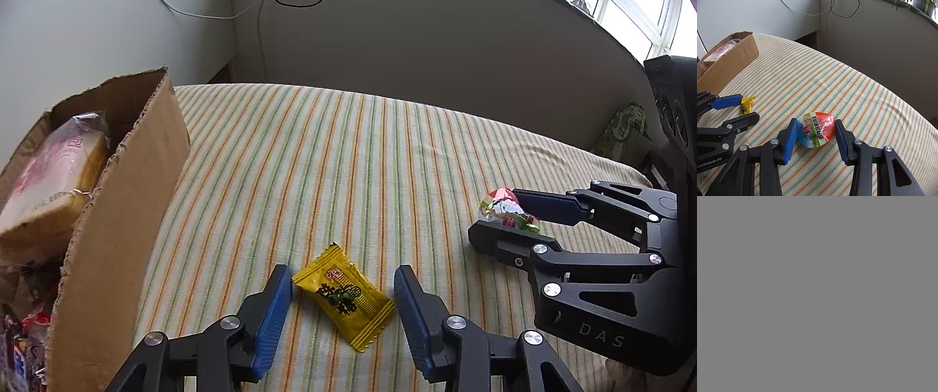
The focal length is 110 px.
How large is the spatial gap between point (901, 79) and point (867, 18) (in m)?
0.344

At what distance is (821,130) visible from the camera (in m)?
0.102

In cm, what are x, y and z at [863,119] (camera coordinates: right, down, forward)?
(6.1, 2.8, 12.9)

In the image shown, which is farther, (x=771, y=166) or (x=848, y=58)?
(x=848, y=58)

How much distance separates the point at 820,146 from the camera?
0.112 metres

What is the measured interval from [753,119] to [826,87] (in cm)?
11.2

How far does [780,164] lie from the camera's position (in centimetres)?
6.2

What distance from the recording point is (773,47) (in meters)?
0.233

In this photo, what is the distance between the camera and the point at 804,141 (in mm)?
103

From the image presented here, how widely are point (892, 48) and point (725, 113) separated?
2.000ft

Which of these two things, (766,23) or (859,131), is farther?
(766,23)

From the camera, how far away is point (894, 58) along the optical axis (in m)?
0.380

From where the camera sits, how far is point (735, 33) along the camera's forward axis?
0.677 ft

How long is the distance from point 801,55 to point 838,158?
0.621 feet

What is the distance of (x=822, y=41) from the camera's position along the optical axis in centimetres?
63.1

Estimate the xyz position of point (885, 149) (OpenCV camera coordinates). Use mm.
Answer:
(53, 41, 63)

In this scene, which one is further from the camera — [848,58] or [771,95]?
[848,58]

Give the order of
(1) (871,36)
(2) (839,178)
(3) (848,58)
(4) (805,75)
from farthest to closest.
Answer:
(3) (848,58), (1) (871,36), (4) (805,75), (2) (839,178)

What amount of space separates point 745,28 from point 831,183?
19.25 inches

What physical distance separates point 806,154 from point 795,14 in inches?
21.90

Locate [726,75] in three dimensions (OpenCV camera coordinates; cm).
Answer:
(-18.7, -4.5, 15.5)

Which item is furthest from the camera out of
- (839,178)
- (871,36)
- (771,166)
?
(871,36)

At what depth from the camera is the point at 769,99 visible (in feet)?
0.482
